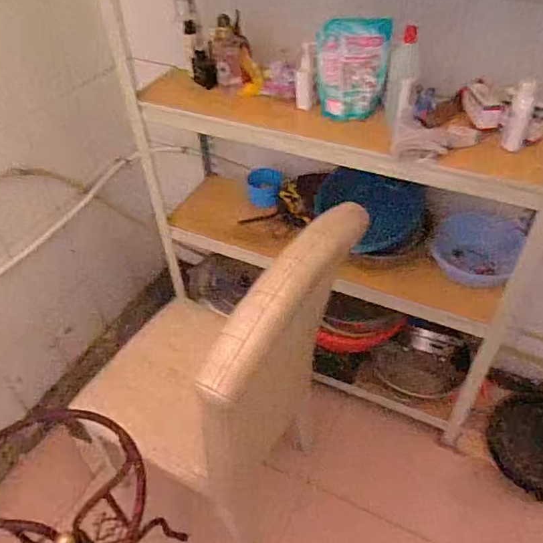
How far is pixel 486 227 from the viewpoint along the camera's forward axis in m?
1.115

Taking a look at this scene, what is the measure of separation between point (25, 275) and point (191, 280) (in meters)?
0.518

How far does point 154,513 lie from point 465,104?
1221 millimetres

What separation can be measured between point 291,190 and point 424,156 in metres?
0.452

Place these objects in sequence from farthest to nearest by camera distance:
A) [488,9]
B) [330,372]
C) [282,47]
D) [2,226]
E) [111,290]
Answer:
[111,290], [330,372], [2,226], [282,47], [488,9]

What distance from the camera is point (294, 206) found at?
1.380 m

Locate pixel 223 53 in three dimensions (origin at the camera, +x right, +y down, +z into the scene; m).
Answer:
(-0.111, -0.499, 1.138)

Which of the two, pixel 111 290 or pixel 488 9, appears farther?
pixel 111 290

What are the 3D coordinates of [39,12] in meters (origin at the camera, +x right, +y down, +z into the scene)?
(-0.592, -0.662, 1.275)

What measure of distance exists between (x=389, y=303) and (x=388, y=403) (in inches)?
15.74

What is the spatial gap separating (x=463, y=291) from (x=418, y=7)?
2.167 ft

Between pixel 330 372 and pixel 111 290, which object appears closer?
pixel 330 372

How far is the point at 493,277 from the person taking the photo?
1144mm

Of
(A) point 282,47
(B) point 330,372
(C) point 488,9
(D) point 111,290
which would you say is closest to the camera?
(C) point 488,9

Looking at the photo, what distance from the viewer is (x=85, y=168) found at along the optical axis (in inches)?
61.78

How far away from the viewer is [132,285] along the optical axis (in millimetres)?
1808

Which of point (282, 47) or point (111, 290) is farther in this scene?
point (111, 290)

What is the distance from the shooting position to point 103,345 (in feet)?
5.845

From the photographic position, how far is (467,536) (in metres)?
1.451

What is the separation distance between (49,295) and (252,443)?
79.3 centimetres

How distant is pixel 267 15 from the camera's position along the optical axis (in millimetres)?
1195

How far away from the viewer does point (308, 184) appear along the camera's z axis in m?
1.351

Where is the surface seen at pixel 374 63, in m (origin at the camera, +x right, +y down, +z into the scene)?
(0.210, -0.425, 1.010)
